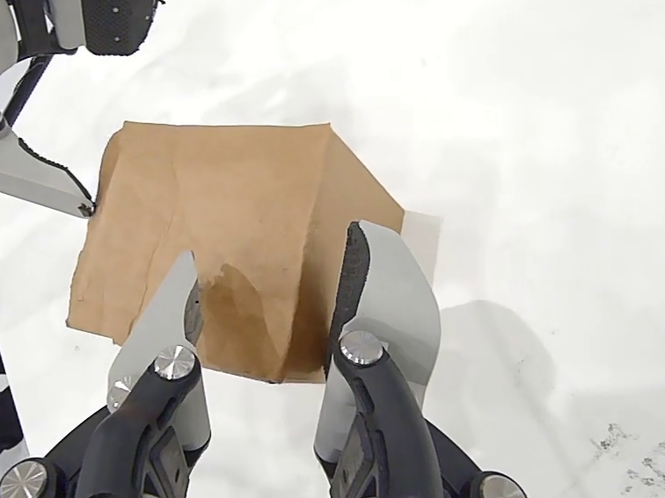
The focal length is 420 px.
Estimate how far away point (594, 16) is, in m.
0.165
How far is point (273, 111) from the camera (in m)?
0.261
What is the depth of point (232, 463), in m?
0.213
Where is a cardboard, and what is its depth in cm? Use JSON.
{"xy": [263, 205], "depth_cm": 12.9}
